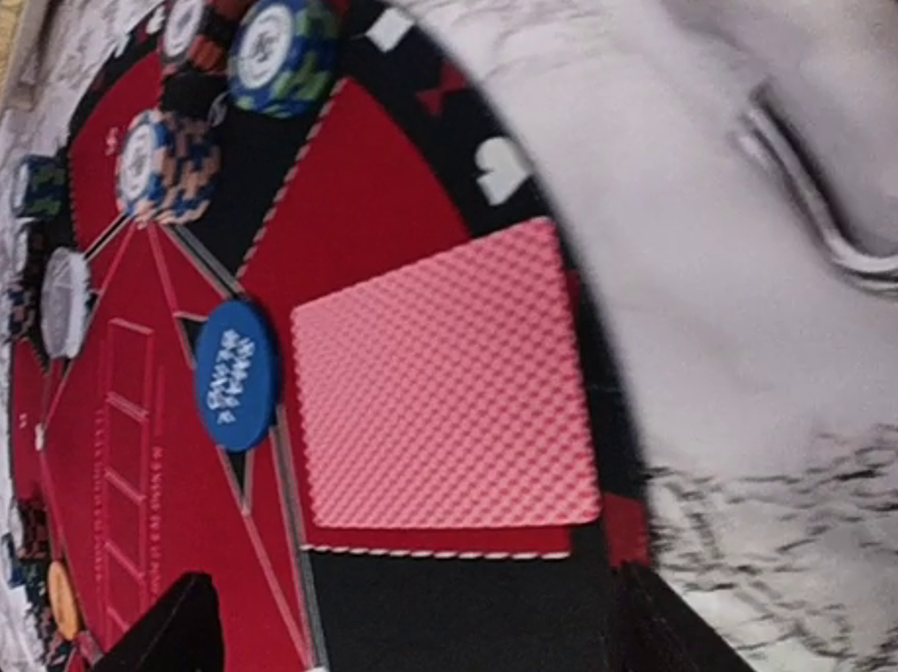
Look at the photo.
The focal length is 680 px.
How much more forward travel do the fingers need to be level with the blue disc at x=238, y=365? Around 11.1 cm forward.
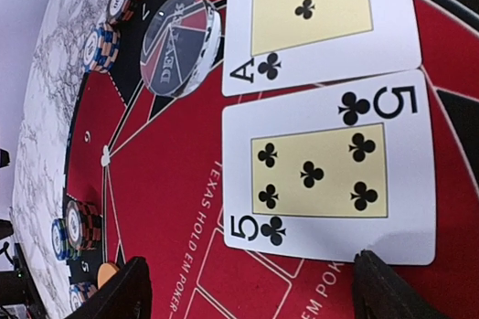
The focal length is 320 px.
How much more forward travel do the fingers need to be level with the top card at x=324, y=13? Around 6.1 cm forward.
